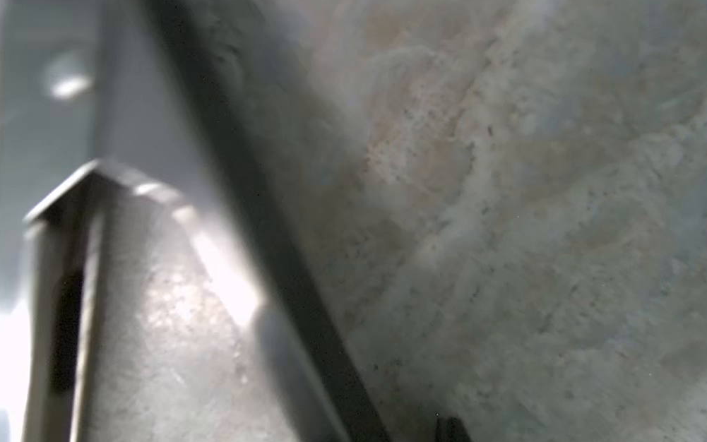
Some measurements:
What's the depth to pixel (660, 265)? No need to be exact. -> 85 mm
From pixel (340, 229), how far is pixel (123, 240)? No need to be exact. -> 37 mm
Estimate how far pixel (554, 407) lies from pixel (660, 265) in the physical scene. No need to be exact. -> 33 mm
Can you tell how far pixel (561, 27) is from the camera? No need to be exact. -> 71 mm
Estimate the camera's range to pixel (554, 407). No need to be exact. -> 97 mm
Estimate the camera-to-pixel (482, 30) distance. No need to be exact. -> 71 mm
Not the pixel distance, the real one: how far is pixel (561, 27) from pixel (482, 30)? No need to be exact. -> 12 mm
